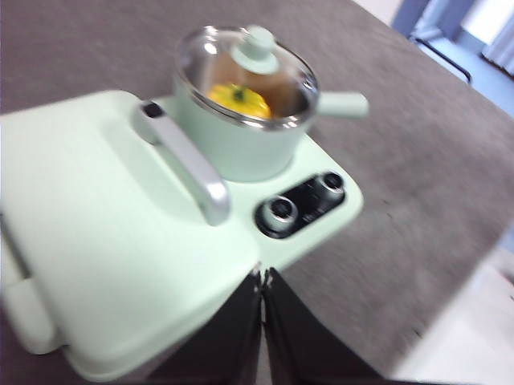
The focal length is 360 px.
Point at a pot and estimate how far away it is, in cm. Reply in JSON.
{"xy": [249, 146], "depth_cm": 36.3}
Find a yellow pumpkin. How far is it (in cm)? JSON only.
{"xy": [238, 98], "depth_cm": 40.2}
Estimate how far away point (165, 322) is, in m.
0.271
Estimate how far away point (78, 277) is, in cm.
27.3
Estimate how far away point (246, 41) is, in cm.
36.1
